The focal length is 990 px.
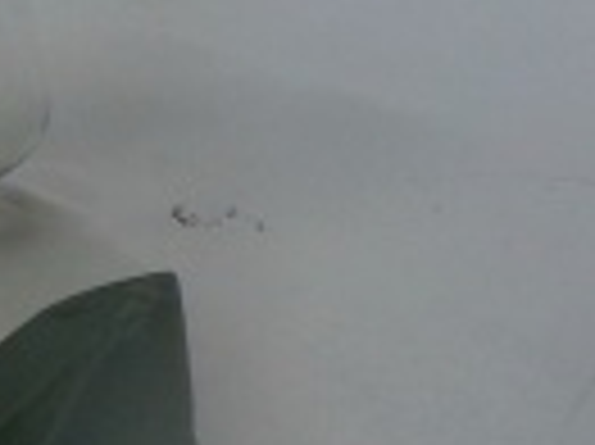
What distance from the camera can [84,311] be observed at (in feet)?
0.273

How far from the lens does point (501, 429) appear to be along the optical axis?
0.201 m

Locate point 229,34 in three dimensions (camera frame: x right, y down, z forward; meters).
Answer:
(-0.025, -0.077, 0.423)

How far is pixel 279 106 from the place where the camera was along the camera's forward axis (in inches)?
14.00

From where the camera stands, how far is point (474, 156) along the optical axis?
30.6 cm

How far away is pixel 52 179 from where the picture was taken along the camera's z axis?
327mm

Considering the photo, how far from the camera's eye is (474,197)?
0.284m

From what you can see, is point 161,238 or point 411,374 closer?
point 411,374

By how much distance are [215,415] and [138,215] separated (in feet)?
0.311

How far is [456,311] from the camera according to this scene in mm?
238

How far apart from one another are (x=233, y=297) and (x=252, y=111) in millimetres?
112

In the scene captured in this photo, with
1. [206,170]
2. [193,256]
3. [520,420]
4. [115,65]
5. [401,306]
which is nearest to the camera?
[520,420]

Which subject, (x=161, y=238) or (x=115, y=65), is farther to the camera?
(x=115, y=65)

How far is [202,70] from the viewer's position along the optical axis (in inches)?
15.37

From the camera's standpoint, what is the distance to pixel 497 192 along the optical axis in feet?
0.937

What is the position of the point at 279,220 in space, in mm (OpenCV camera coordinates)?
(-4, -1, 288)

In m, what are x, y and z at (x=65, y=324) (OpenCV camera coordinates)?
(-0.017, 0.008, 0.081)

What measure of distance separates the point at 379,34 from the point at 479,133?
0.103 meters

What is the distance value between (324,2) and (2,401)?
391 millimetres

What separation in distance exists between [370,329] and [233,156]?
4.14 inches

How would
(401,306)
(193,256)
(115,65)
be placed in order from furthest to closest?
(115,65) > (193,256) > (401,306)

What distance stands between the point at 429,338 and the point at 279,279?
4.8 centimetres
